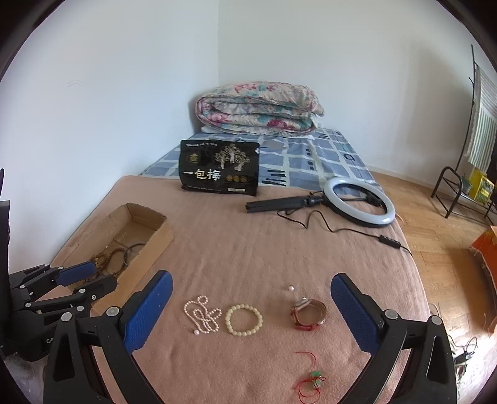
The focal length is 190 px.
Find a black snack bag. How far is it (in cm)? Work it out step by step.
Pixel: (219, 171)
Edges: (216, 193), (221, 139)
Apparent span = √((221 − 216)² + (193 − 139)²) = 54 px
Real span ≈ 15.4 cm
Distance = focal length × real span / apparent span = 190 × 15.4 / 54 = 54.2 cm
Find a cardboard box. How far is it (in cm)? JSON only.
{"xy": [155, 236], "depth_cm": 34.6}
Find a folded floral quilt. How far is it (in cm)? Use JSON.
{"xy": [258, 109], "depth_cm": 97.8}
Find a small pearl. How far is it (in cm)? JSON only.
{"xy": [291, 288], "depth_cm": 32.4}
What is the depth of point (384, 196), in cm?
54.1
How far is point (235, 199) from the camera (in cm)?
53.7
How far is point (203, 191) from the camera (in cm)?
56.6
